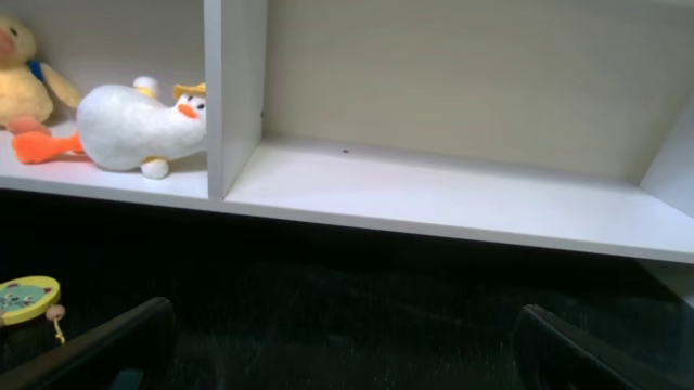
[request] Once the picture is rotated 180 degrees, which would have the larger top-origin y pixel value, the white duck plush or the wooden bead located at (56, 312)?
[reply] the white duck plush
[request] Would tapping the wooden bead located at (56, 312) from the right move it closer to the middle of the image?
[reply] no
